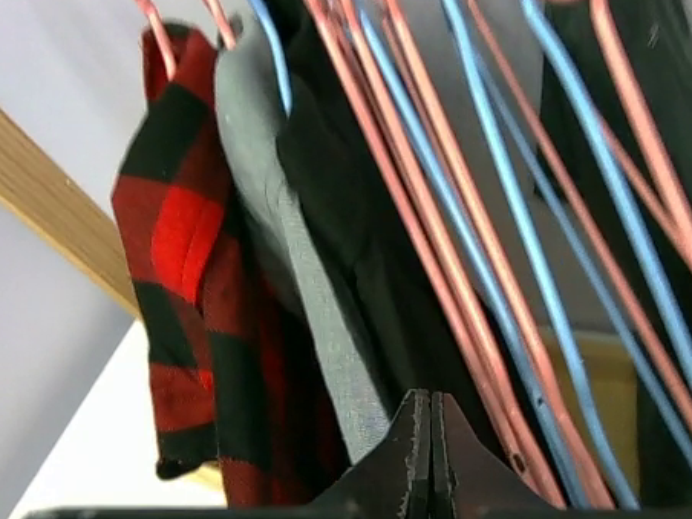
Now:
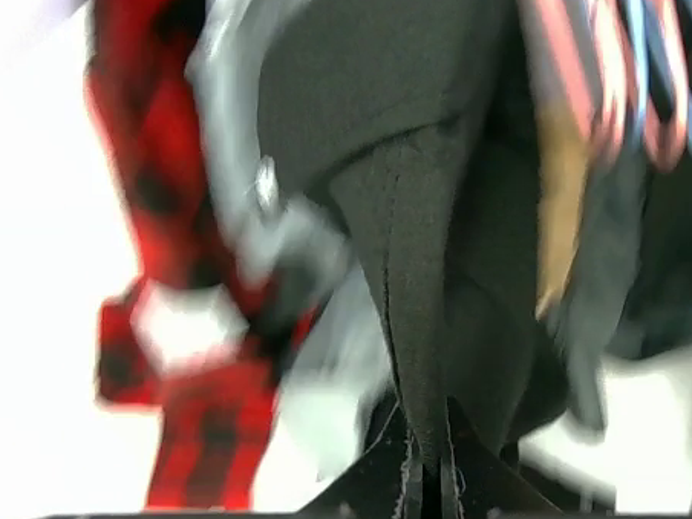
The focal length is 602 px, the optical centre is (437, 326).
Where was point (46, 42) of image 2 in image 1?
[108, 364]
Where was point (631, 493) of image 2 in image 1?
out of view
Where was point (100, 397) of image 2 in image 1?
out of view
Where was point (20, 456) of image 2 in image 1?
out of view
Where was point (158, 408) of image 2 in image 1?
out of view
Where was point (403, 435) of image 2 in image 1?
on the gripper
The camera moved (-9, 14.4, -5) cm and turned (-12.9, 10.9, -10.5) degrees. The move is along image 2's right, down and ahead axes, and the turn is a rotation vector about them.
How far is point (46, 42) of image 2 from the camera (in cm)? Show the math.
In image 1: (108, 364)
Lens distortion: small
Corrected for the turn = (108, 364) rotated by (12.9, -10.9, 10.5) degrees = (-59, 141)
Disparity in x = -59 − 46 = -105 px
Pixels from centre = -59 − 437 = -496 px
Depth = (focal length × move right − pixels from centre × move ahead) / disparity = (602 × (-9) − (-496) × (-5)) / (-105) = (-5418 − 2480) / (-105) = -7898 / (-105) = 75.2 cm
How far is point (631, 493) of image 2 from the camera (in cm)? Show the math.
In image 1: out of view, so can't triangulate
Depth by eye ≈ 54.8 cm
